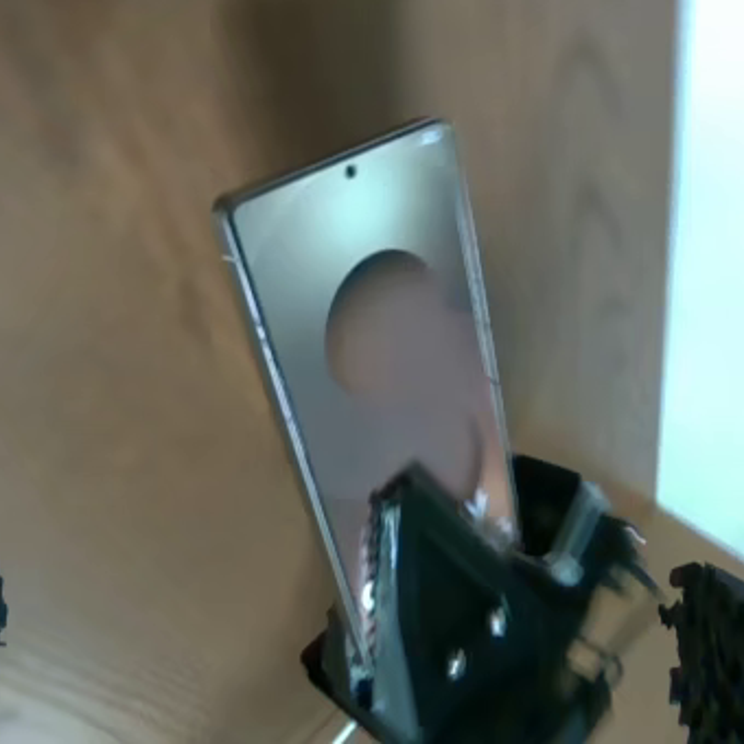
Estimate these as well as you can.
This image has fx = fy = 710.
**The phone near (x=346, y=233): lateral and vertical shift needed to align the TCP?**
0.002 meters to the left; 0.018 meters up

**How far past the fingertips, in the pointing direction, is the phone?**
Around 0.111 meters

